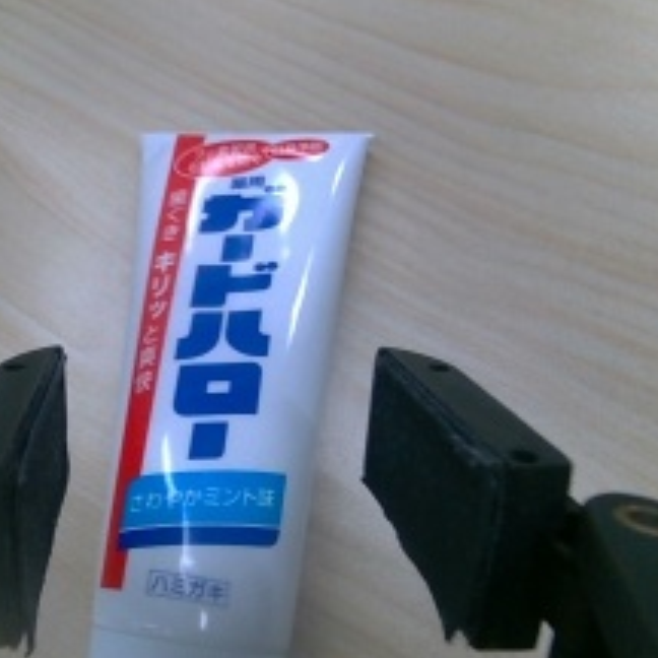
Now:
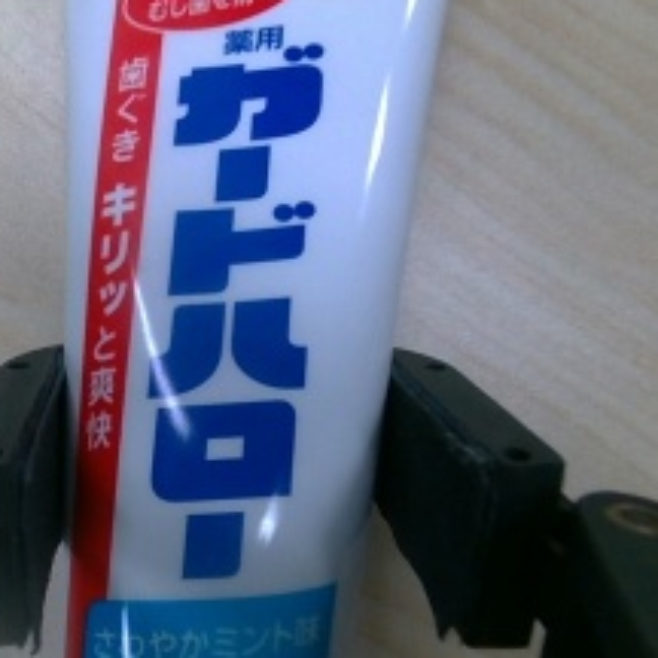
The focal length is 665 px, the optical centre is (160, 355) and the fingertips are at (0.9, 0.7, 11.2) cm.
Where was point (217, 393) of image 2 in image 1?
[216, 358]
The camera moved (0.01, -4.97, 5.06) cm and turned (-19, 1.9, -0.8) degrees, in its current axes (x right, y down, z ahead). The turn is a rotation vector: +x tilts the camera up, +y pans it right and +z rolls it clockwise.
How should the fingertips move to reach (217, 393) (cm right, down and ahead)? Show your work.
Match in image 1: (216, 358)
Lens distortion: small
With the camera's turn undone = (216, 358) rotated by (19, -1.9, 0.8) degrees = (198, 130)
Parallax in y = 130 - 393 = -263 px
Pixels from centre = 130 - 355 = -225 px
Depth = (focal length * move down - pixels from centre * move ahead) / parallax = (665 * (-4.97) - (-225) * 5.06) / (-263) = (-3305.05 - (-1138.5)) / (-263) = -2166.55 / (-263) = 8.2 cm
Right of the camera = (x - centre x) * depth / focal length = (217 - 160) * 8.2 / 665 = 0.7 cm
Down from the camera = (y - centre y) * depth / focal length = (393 - 355) * 8.2 / 665 = 0.5 cm
Offset = (right, down, depth) - fingertips = (0.7, 0.5, 8.2) - (0.9, 0.7, 11.2) = (-0.2, -0.2, -3.0) cm
Would the fingertips close on that exact spot? maybe
